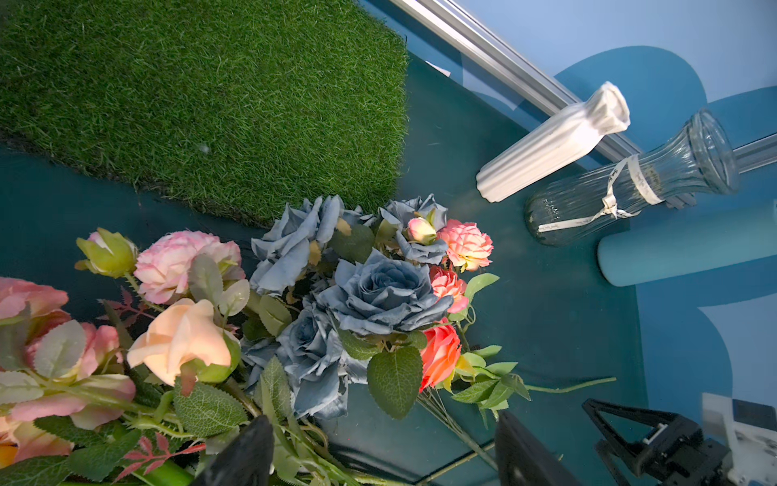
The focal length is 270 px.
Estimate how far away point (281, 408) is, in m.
0.20
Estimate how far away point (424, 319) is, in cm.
17.9
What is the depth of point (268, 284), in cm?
20.3
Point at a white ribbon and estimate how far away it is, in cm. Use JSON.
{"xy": [637, 177], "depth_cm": 33.6}
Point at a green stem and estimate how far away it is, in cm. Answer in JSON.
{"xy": [605, 380], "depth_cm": 48.1}
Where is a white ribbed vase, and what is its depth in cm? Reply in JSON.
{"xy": [573, 130], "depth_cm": 30.2}
